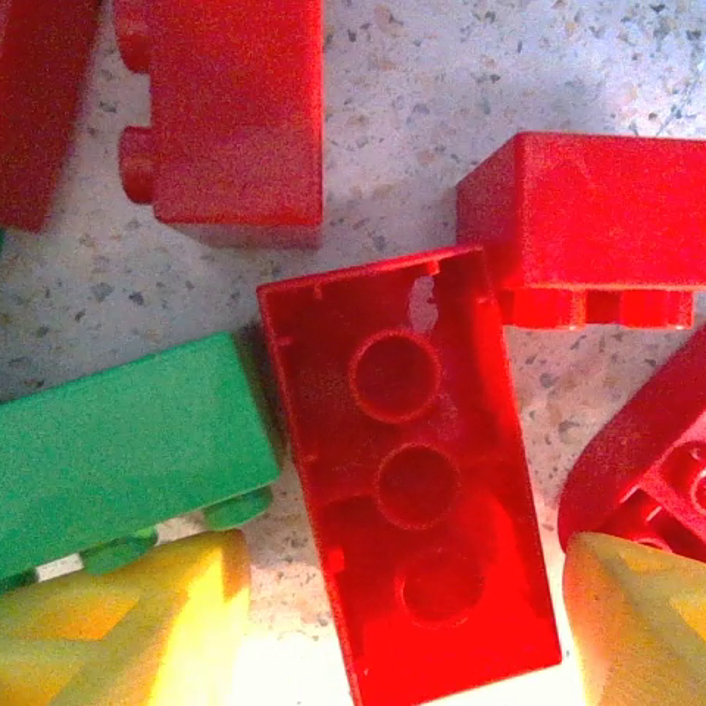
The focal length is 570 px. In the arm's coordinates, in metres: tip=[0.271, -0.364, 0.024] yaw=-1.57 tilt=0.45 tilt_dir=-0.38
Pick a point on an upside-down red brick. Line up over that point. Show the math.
Upside-down red brick: pixel (412, 471)
Spot straight below the gripper: (404, 562)
Error right in the image ≈ 0.000 m
Error up in the image ≈ 0.018 m
Image right, in the arm's axes = (cos(yaw), sin(yaw)) = (cos(-1.57), sin(-1.57)) = (0.001, -1.000)
Image up, in the arm's axes = (-sin(yaw), cos(yaw)) = (1.000, 0.001)
Move = error right × image right + error up × image up = 0.000 × (0.001, -1.000) + 0.018 × (1.000, 0.001) = (0.018, 0.000) m
Target = tip + move = (0.271, -0.364) + (0.018, 0.000) = (0.289, -0.364) m
Distance to move = √(0.018² + 0.000²) = 0.018 m
Already lined up (within 0.02 m)? 0.018 < 0.02, so yes
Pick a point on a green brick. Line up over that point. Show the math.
Green brick: pixel (88, 464)
Spot straight below the gripper: (404, 562)
Error right in the image ≈ -0.040 m
Error up in the image ≈ 0.023 m
Image right, in the arm's axes = (cos(yaw), sin(yaw)) = (cos(-1.57), sin(-1.57)) = (0.001, -1.000)
Image up, in the arm's axes = (-sin(yaw), cos(yaw)) = (1.000, 0.001)
Move = error right × image right + error up × image up = -0.040 × (0.001, -1.000) + 0.023 × (1.000, 0.001) = (0.023, 0.040) m
Target = tip + move = (0.271, -0.364) + (0.023, 0.040) = (0.294, -0.324) m
Distance to move = √(0.023² + 0.040²) = 0.046 m
Already lined up (within 0.02 m)? 0.046 ≥ 0.02, so no
